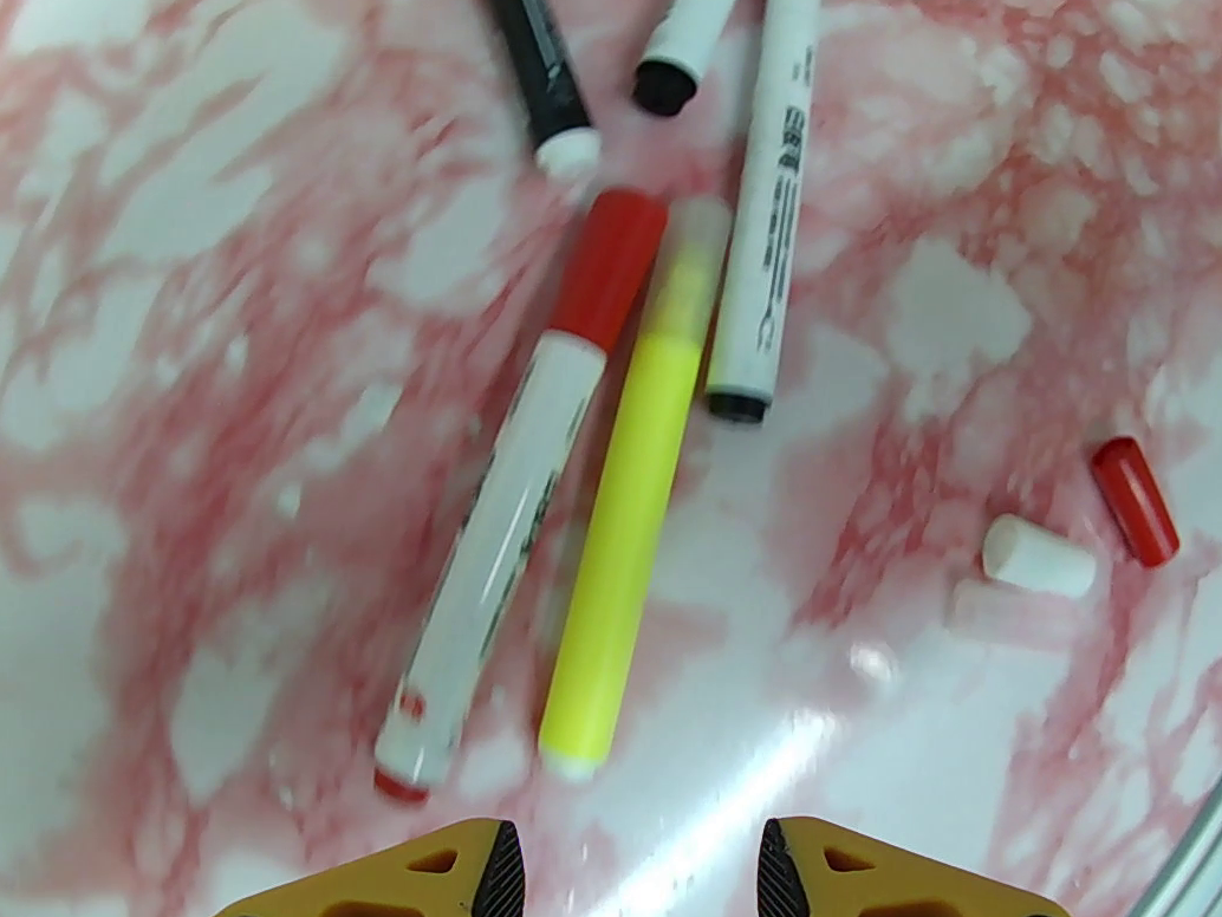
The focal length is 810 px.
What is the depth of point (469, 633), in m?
0.158
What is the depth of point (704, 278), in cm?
17.8
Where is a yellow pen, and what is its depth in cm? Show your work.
Position in the image: (624, 512)
Endpoints: (565, 776), (703, 201)
Apparent span = √((703 − 565)² + (776 − 201)²) = 591 px
Physical span ≈ 13.2 cm
Depth = focal length × physical span ÷ apparent span = 810 × 13.2 ÷ 591 = 18.1 cm
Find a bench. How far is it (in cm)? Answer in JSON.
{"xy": [138, 206], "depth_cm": 16.5}
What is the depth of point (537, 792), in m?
0.172
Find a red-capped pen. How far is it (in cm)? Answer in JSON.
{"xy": [493, 534], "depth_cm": 16.1}
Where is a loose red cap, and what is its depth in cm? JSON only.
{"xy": [1135, 501], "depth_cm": 19.6}
